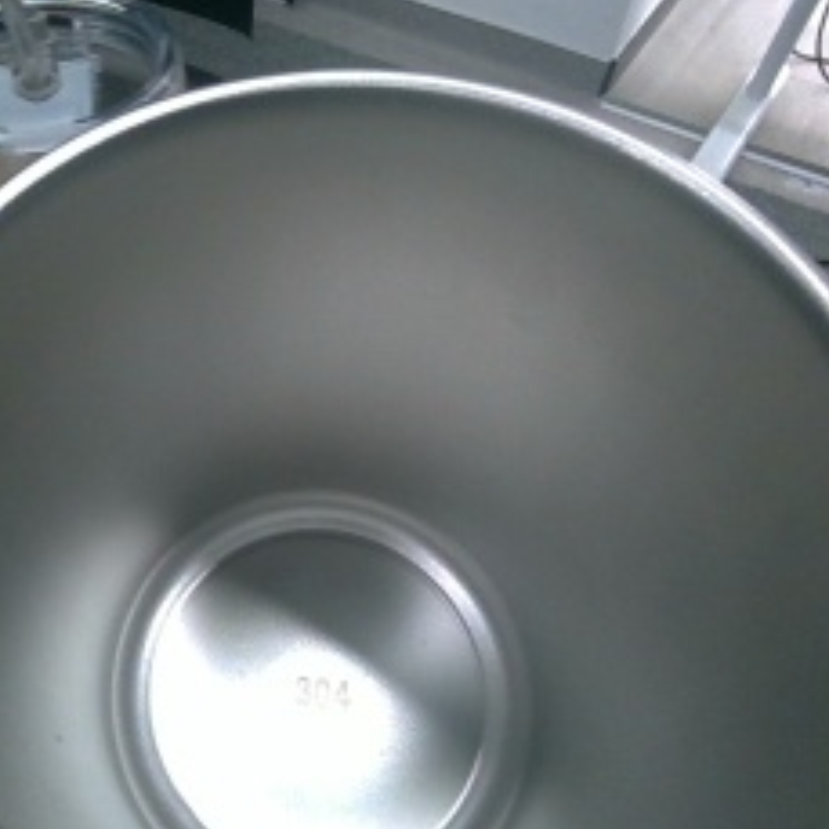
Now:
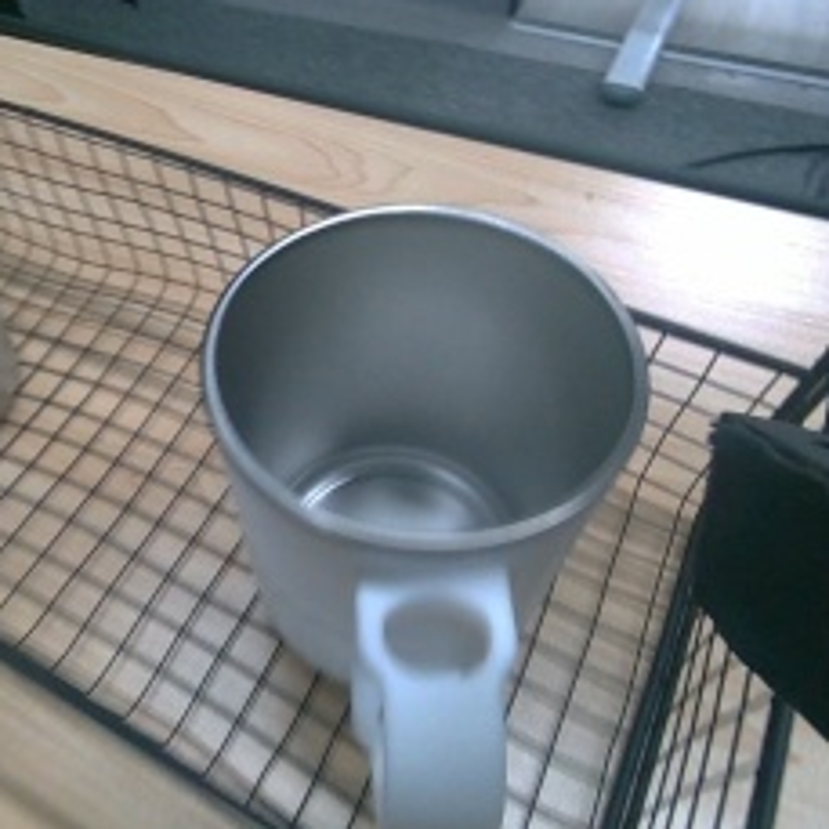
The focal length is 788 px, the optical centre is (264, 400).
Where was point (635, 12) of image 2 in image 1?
[722, 109]
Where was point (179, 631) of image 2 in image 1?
hidden
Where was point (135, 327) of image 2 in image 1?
hidden
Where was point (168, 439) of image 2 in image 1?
hidden
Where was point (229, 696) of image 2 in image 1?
hidden
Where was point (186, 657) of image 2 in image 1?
hidden
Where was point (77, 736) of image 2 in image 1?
hidden
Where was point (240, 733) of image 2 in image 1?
hidden
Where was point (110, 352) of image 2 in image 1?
hidden
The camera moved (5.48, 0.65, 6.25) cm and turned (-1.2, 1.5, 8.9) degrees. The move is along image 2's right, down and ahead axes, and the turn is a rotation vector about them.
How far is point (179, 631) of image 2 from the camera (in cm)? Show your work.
Match in image 1: hidden, so can't triangulate
Depth ≈ 23.0 cm
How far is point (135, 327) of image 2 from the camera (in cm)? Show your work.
Match in image 1: hidden, so can't triangulate
Depth ≈ 30.2 cm
